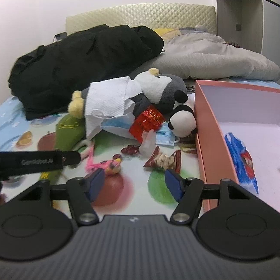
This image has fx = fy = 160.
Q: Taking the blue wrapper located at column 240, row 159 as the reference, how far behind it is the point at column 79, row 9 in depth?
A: Roughly 115.2 centimetres.
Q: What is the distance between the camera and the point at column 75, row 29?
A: The point at column 75, row 29 sits about 148.2 centimetres away.
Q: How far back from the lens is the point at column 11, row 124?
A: Looks like 48.9 centimetres.
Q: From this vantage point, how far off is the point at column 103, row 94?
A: That's 34.5 centimetres.
